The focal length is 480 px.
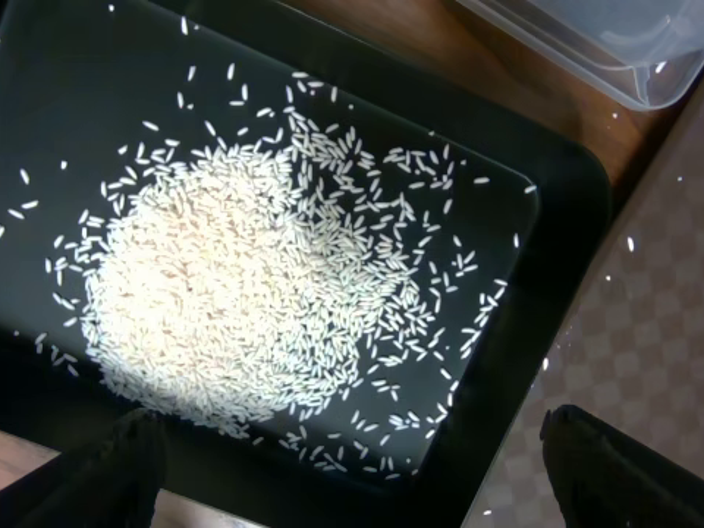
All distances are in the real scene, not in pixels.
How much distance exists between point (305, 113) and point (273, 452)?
158 millimetres

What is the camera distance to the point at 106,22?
0.661ft

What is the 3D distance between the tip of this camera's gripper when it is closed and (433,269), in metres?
0.135

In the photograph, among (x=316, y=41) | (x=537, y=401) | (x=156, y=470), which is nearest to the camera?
(x=156, y=470)

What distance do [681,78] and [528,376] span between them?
150 mm

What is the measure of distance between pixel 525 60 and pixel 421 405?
0.549 ft

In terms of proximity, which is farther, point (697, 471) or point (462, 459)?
point (697, 471)

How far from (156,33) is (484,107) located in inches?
5.59

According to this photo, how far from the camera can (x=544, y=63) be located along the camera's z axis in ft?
0.713

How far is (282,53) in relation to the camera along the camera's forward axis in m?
0.203

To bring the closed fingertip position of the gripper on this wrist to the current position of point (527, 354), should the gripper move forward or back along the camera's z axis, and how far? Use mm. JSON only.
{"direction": "forward", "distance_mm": 111}

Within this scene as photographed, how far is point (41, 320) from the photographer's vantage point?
0.213m

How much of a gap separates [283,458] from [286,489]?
0.015 meters

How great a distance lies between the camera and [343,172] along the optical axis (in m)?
0.213

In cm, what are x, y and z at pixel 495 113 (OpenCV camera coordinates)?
(5.4, -5.7, 18.1)

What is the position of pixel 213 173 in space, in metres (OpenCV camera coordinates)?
(-0.061, -0.040, 0.210)

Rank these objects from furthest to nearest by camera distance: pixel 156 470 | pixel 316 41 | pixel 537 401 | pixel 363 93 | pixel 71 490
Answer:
1. pixel 537 401
2. pixel 363 93
3. pixel 316 41
4. pixel 156 470
5. pixel 71 490

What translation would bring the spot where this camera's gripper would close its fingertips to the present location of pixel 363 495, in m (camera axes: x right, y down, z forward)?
(0.006, 0.078, 0.134)

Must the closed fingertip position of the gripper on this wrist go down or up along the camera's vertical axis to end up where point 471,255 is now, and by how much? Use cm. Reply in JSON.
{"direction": "up", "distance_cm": 3.8}

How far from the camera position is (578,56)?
0.209 m

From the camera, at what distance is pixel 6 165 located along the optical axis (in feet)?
0.674

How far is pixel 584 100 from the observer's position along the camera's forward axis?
218 millimetres

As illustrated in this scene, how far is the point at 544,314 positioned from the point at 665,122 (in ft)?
0.360

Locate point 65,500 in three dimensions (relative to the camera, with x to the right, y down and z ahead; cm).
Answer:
(-3.7, 3.1, 6.1)

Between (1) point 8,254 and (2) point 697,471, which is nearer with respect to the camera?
(1) point 8,254

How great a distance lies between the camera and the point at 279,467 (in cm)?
22.4

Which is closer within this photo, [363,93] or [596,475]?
[596,475]
